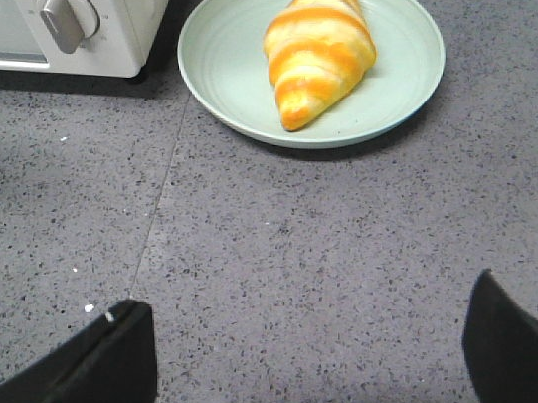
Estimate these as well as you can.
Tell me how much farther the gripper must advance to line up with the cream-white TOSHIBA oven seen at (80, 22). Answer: The cream-white TOSHIBA oven seen at (80, 22): 22.3 centimeters.
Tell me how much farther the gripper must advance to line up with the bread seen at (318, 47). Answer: The bread seen at (318, 47): 25.5 centimeters.
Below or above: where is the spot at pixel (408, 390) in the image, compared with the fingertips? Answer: In the image, the spot at pixel (408, 390) is below the fingertips.
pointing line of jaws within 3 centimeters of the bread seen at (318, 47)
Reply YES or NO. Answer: NO
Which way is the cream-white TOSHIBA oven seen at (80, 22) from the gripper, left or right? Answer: Left, judging by the image.
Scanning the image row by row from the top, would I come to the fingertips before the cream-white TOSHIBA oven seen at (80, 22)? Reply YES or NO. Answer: NO.
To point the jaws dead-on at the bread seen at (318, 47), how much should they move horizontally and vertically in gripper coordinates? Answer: It's 1.0 centimeters to the right and 4.9 centimeters up.
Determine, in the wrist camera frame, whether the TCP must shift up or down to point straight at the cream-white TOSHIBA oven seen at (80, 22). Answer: Up, as the camera sees it.
